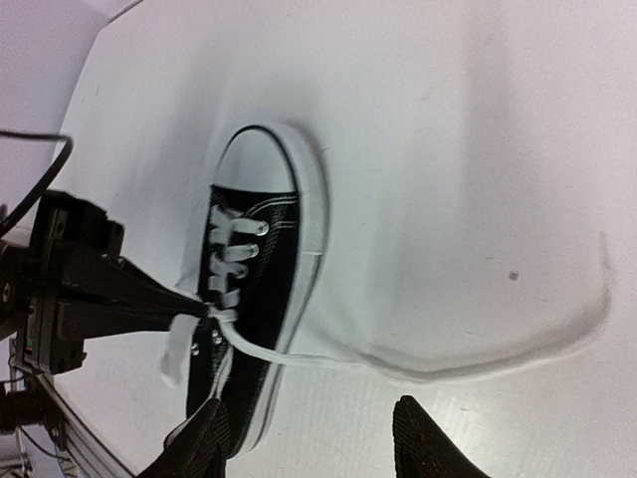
The point at [257, 202] lies at roughly 0.216 m from the camera.
The point at [75, 125] lies at roughly 0.503 m from the camera.
The point at [367, 153] lies at roughly 0.225 m from the camera.
The point at [535, 178] lies at roughly 0.171 m from the camera.
The point at [142, 454] lies at roughly 0.299 m from the camera.
